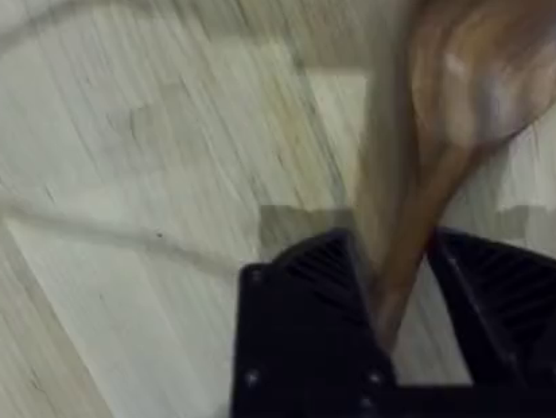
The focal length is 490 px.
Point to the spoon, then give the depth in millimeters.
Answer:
(485, 89), 178 millimeters

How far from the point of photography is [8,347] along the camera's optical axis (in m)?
0.218

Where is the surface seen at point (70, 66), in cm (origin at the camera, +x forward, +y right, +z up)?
(18.9, -7.9, 5.4)

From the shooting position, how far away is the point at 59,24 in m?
0.185

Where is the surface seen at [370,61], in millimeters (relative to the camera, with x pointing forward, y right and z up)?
(189, 36, 57)

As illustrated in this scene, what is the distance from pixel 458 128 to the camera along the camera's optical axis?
7.15 inches

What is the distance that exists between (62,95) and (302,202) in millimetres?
103

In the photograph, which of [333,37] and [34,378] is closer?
[333,37]

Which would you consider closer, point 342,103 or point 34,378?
point 342,103

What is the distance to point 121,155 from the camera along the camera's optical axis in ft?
0.647

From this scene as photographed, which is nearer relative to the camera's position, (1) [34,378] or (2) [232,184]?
(2) [232,184]

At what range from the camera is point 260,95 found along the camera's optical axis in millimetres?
192

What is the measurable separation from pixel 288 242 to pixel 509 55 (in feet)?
0.356

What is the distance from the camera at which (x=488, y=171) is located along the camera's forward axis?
0.200 meters

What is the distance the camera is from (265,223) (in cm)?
20.5

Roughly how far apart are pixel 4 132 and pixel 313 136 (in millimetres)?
122

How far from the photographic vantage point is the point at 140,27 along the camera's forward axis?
0.186 metres

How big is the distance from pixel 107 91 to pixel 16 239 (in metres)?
0.074
